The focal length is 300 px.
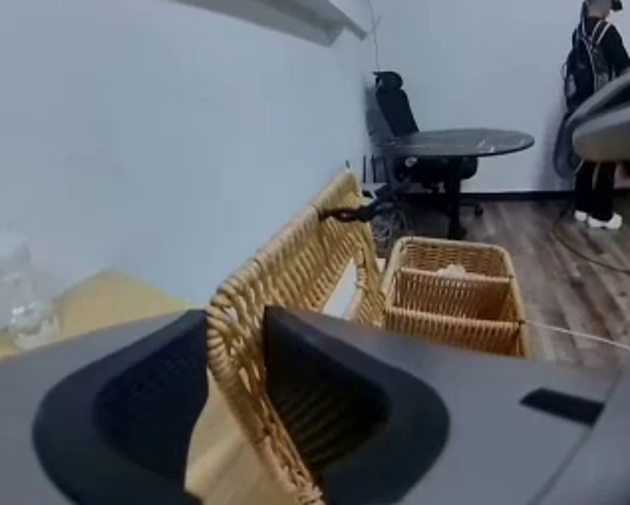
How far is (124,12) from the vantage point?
15.23 inches

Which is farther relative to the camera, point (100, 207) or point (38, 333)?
point (100, 207)

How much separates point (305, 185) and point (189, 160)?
74.3cm

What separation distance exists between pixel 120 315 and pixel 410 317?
37.7 cm

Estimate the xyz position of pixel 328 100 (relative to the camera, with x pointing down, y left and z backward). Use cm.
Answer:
(-86.2, -11.4, -160.7)

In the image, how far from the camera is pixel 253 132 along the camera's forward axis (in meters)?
0.906

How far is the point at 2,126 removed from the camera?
0.254 metres

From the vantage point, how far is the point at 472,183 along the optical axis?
2.453 meters

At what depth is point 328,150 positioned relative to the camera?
1.631 meters

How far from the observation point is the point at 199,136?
0.671 meters

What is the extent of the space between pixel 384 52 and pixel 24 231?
2.599 meters

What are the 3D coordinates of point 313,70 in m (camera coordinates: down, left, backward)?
(-0.921, -0.030, -1.371)

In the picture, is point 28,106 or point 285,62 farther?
point 285,62

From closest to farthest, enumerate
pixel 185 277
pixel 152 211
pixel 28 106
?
pixel 28 106
pixel 152 211
pixel 185 277

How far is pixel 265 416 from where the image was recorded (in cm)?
12.2

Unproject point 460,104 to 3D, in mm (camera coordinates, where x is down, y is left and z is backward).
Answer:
(-1072, -1193, -2159)

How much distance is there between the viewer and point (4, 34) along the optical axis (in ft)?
0.675

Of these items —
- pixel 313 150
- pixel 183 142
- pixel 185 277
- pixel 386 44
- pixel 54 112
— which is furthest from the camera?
pixel 386 44

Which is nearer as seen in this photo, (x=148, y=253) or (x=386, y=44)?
(x=148, y=253)

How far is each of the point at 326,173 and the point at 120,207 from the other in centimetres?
127.8

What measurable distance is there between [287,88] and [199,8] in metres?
0.564

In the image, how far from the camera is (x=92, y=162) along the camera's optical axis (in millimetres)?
416

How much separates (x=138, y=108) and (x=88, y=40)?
0.171m
